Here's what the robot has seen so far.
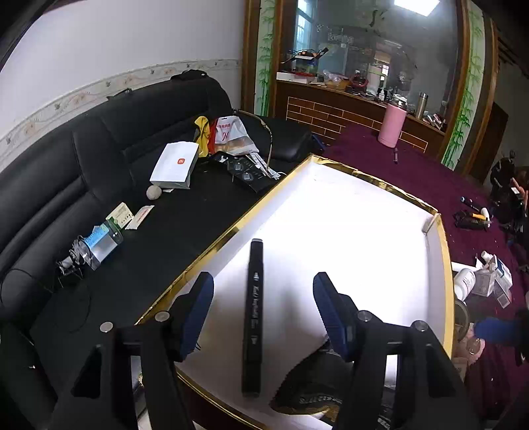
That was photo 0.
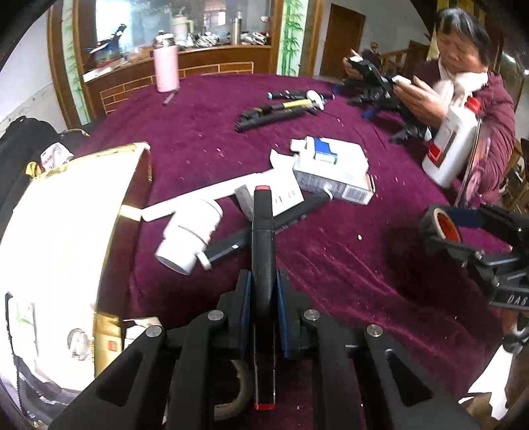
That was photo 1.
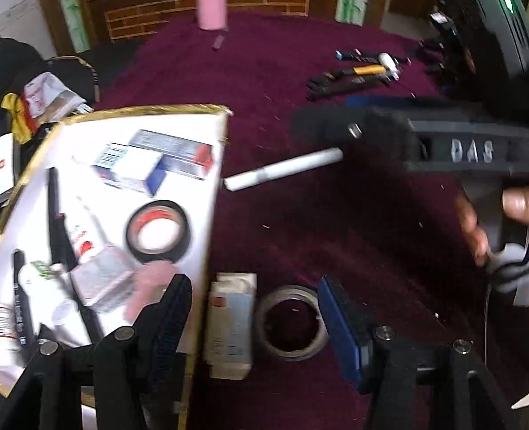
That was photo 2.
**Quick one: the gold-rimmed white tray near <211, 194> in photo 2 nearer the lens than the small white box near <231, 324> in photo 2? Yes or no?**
no

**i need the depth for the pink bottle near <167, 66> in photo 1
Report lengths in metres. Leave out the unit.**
0.386

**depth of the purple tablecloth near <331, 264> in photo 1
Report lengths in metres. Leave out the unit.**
0.166

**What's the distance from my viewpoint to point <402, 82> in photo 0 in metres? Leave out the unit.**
0.867

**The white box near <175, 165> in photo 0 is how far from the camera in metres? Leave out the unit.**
0.799

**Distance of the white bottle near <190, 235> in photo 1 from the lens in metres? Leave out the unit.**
0.142

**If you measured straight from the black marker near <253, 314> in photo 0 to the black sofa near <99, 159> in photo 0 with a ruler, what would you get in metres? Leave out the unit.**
0.838

